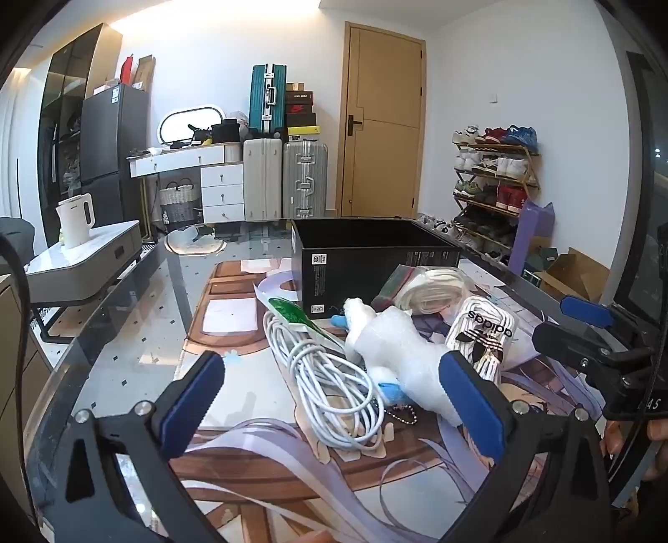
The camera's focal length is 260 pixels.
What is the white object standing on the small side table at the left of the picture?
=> It is a white electric kettle.
Camera distance of the spot at pixel (254, 430)? Tell me briefly.
=> It's roughly 5.3 inches from the lens.
From the camera's point of view, which is nearer: the shoe rack at (497, 184) or the open black box at (368, 259)? Tell me briefly.
=> The open black box.
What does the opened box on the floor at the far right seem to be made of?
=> It seems to be made of brown cardboard.
What is the distance between the camera and the spot at pixel (145, 455)? Tell me briefly.
=> Somewhere near 1.5 inches.
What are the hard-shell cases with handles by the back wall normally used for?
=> Packing belongings for travel
